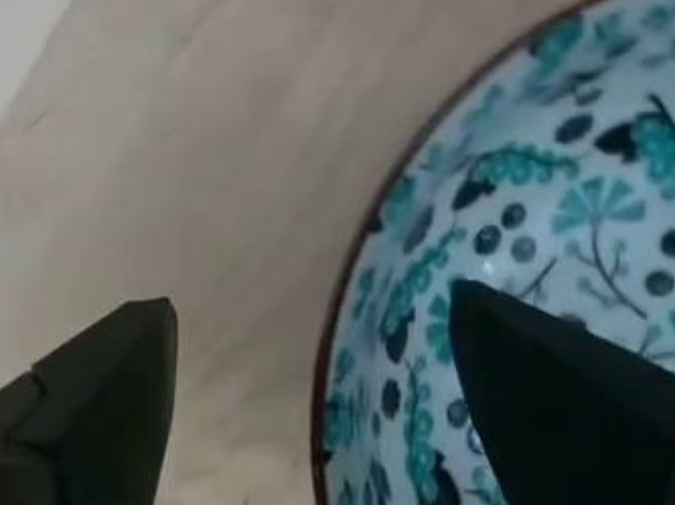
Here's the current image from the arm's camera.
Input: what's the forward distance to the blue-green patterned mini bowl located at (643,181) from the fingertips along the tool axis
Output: Something like 21 millimeters.
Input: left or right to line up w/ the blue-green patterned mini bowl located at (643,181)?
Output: Pretty sure it's right.
